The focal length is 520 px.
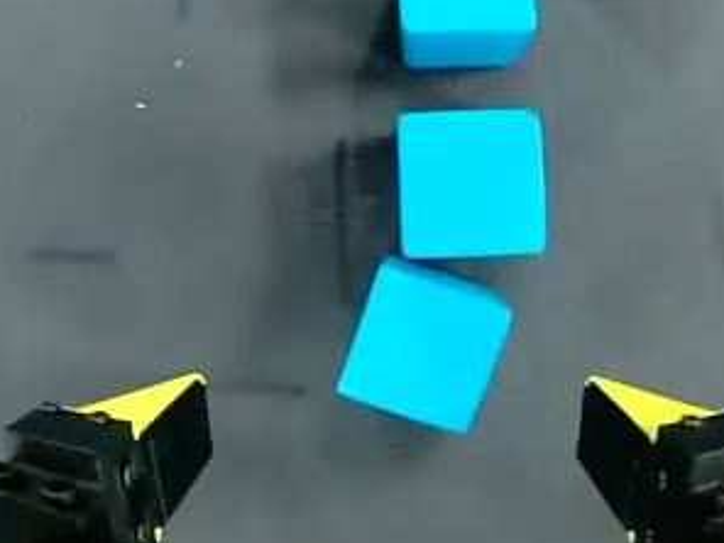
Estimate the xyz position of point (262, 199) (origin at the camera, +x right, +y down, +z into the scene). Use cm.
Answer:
(-2.7, -1.9, 13.6)

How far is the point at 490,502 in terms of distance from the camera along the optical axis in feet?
0.467

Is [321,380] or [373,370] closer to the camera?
[373,370]

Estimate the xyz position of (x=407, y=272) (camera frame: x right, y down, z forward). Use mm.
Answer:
(9, 0, 106)

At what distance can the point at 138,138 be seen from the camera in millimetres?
137

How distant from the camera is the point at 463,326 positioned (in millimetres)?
106

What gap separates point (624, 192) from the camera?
0.128 m

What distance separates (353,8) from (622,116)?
8.1 cm

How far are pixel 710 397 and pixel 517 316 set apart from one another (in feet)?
0.242

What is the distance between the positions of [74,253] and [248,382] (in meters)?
0.067

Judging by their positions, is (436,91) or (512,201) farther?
(436,91)

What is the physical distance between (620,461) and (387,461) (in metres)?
0.074

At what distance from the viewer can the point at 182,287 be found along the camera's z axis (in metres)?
0.141

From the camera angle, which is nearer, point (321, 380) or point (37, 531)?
point (37, 531)

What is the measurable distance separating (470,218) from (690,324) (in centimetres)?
8.5

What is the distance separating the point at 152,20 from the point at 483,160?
10.7cm

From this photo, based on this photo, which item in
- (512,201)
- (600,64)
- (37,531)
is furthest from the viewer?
(600,64)

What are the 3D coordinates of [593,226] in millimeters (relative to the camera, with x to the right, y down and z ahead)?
(63, -11, 130)

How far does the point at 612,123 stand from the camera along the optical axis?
0.412ft

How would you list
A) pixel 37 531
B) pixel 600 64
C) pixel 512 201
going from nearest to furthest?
pixel 37 531 → pixel 512 201 → pixel 600 64

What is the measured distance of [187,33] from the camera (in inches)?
5.19

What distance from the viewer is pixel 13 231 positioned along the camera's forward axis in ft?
0.475

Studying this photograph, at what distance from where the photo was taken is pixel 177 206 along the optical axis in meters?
0.138
